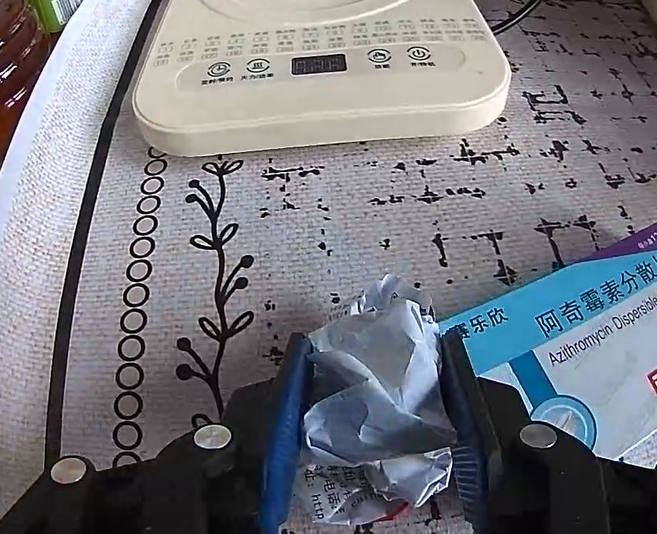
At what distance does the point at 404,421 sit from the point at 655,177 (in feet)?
0.604

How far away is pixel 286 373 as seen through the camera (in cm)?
10.4

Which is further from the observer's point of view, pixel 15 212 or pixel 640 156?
pixel 640 156

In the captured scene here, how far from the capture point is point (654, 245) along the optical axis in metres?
0.159

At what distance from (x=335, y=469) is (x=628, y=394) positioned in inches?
3.77

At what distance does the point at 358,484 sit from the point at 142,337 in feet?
0.318

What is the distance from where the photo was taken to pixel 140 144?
0.716ft

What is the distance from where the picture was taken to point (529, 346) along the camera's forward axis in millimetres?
140

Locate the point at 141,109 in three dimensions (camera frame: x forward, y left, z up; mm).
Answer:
(190, 81, 65)

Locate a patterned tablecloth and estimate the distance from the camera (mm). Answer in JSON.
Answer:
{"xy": [571, 208], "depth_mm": 187}

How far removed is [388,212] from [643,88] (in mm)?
180

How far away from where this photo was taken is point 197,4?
0.234 meters

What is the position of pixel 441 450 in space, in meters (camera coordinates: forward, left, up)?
(0.106, -0.025, -0.043)

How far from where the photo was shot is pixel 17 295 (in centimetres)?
16.5

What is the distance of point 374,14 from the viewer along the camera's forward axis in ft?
0.717

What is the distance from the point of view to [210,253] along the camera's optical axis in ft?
0.609

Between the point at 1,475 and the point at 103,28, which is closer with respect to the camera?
the point at 1,475
